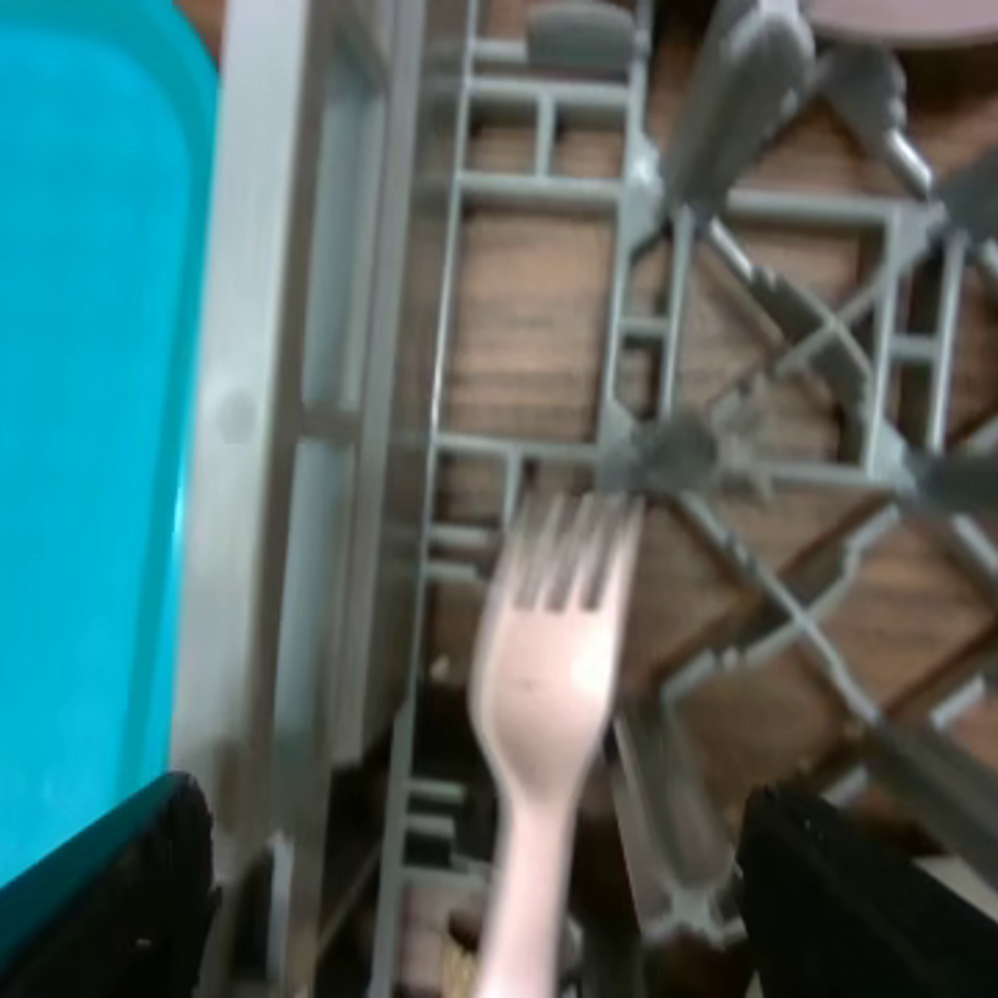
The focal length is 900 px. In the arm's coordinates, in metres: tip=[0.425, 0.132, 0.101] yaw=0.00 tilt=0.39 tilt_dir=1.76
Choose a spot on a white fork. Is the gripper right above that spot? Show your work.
White fork: pixel (539, 691)
Going straight down, the gripper lands at: (495, 709)
Offset right in the image ≈ 0.007 m
Offset up in the image ≈ 0.003 m
Image right, in the arm's axes = (cos(yaw), sin(yaw)) = (cos(0.00), sin(0.00)) = (1.000, 0.000)
Image up, in the arm's axes = (-sin(yaw), cos(yaw)) = (0.000, 1.000)
Move = offset right × image right + offset up × image up = 0.007 × (1.000, 0.000) + 0.003 × (0.000, 1.000) = (0.007, 0.003) m
New position = tip + move = (0.425, 0.132) + (0.007, 0.003) = (0.432, 0.135) m
Length of the move = √(0.007² + 0.003²) = 0.008 m
Lined up (within 0.02 m)? 0.008 < 0.02, so yes
